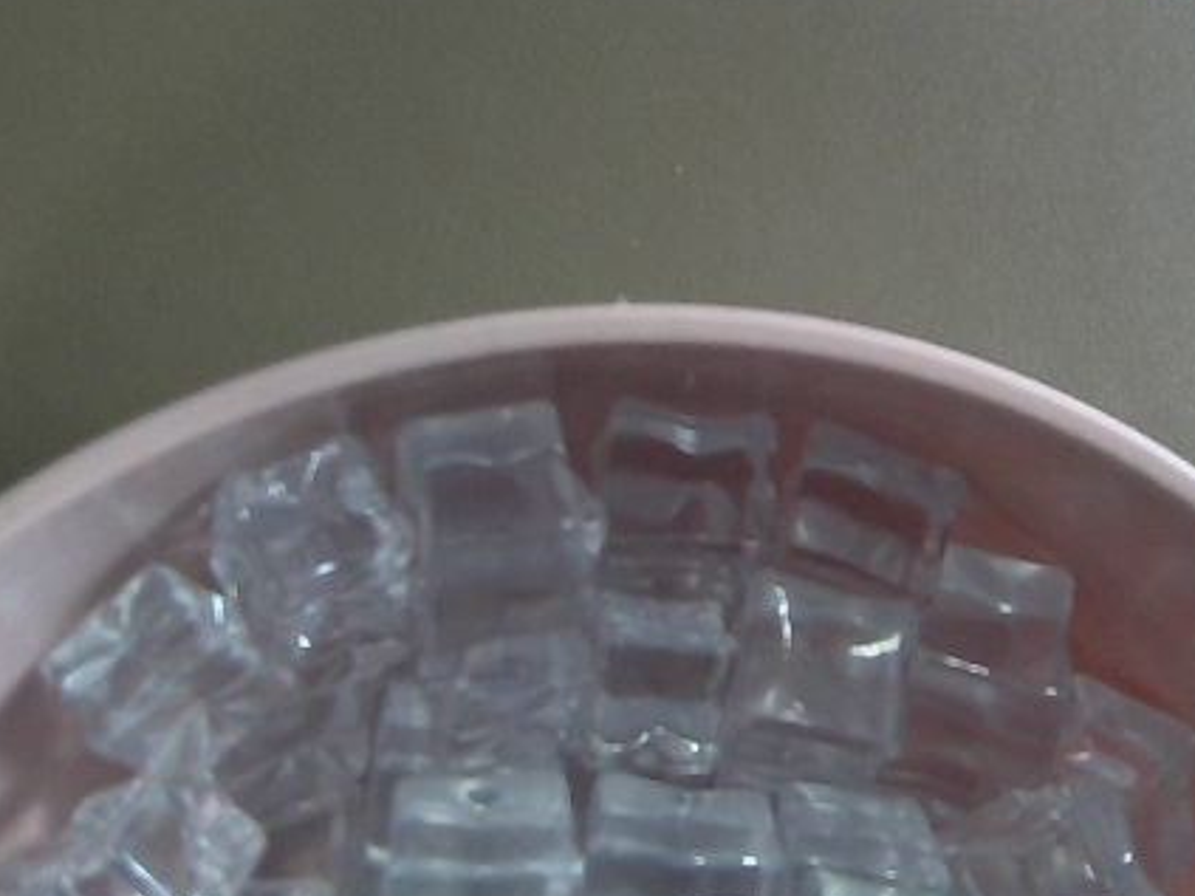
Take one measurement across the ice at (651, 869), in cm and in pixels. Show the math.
Physical span ≈ 2.3 cm
Edges: (587, 862), (766, 883)
Span in pixels = √((766 - 587)² + (883 - 862)²) = 180 px
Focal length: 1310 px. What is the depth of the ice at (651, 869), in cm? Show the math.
Distance from the camera = focal length × physical span / span in pixels = 1310 × 2.3 / 180 = 16.7 cm
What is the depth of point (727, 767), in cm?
17.2
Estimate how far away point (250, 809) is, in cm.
16.7
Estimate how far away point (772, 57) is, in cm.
21.7
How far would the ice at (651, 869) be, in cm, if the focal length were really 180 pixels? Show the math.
Distance from the camera = focal length × physical span / span in pixels = 180 × 2.3 / 180 = 2.3 cm
